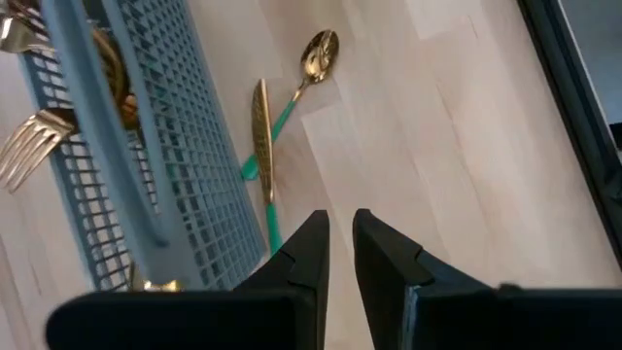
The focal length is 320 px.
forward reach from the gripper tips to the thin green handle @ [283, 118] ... 0.238 metres
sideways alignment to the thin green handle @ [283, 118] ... left: 0.037 metres
